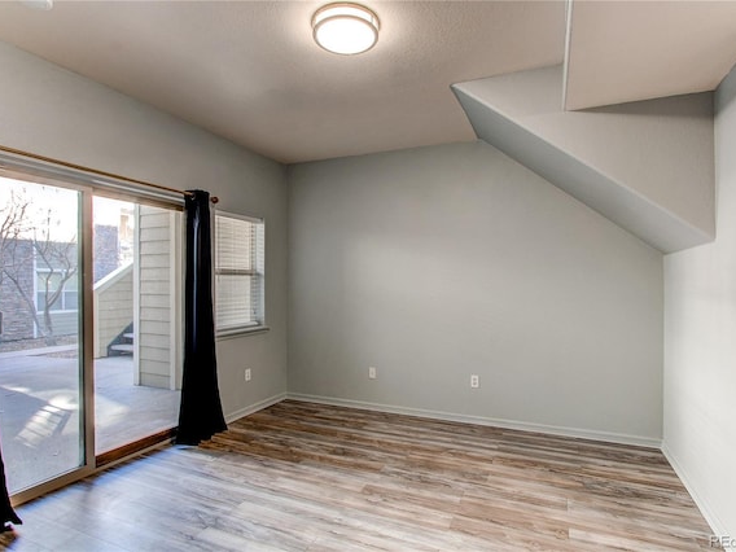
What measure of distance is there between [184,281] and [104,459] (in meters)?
1.39

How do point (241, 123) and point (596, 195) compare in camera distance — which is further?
point (241, 123)

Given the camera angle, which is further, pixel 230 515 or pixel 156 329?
pixel 156 329

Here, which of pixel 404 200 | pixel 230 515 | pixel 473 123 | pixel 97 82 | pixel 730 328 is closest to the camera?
pixel 730 328

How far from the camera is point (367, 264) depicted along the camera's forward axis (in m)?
4.20

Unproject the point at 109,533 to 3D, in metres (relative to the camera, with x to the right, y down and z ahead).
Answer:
(-1.36, 1.36, 2.15)

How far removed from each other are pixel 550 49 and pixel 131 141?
288 centimetres

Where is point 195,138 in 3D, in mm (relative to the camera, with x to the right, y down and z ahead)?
(-1476, -1182, 3470)

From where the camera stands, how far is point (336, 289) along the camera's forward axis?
4.35 m

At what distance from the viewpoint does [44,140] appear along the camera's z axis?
248cm

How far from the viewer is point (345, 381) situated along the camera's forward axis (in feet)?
14.1

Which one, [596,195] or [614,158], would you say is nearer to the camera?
[614,158]

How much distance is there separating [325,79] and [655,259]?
2872 mm

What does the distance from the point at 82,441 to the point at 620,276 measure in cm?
417

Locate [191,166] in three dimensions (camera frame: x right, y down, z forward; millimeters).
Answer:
(-1496, -930, 3441)

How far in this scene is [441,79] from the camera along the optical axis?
262 cm

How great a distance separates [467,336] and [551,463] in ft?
4.10

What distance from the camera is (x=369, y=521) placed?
7.28ft

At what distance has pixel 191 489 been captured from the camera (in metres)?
2.59

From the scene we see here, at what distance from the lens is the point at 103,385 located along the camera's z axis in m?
2.93

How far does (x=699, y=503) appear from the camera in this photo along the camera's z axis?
2.28 m

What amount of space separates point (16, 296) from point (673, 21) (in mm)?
3621

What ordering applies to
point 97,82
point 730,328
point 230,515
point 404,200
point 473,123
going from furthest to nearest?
point 404,200 > point 473,123 > point 97,82 > point 230,515 > point 730,328
